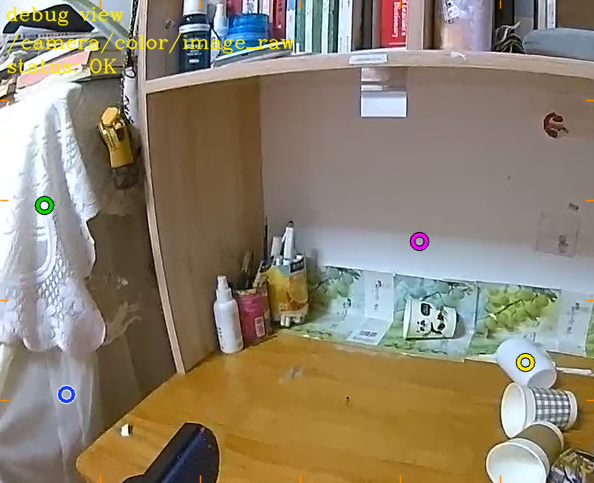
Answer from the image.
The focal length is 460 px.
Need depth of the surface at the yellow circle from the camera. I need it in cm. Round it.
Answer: ~57 cm.
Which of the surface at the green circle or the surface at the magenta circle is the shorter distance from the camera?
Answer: The surface at the green circle.
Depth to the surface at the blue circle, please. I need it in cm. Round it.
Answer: ~61 cm.
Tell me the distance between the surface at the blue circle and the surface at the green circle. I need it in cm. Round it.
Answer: ~28 cm.
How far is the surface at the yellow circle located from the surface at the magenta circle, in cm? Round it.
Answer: ~28 cm.
